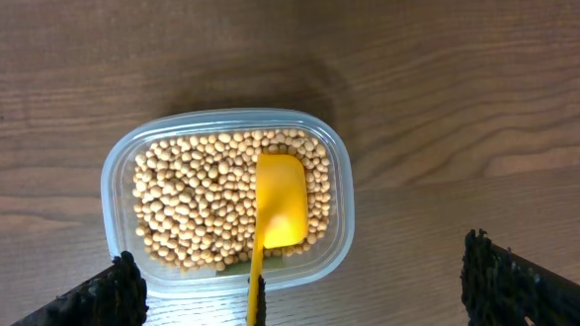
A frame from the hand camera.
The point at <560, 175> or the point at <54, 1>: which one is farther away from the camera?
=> point at <560, 175>
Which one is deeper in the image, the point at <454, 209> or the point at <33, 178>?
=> point at <454, 209>
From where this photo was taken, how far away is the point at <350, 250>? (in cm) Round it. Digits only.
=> 30
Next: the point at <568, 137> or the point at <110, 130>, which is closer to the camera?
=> point at <110, 130>
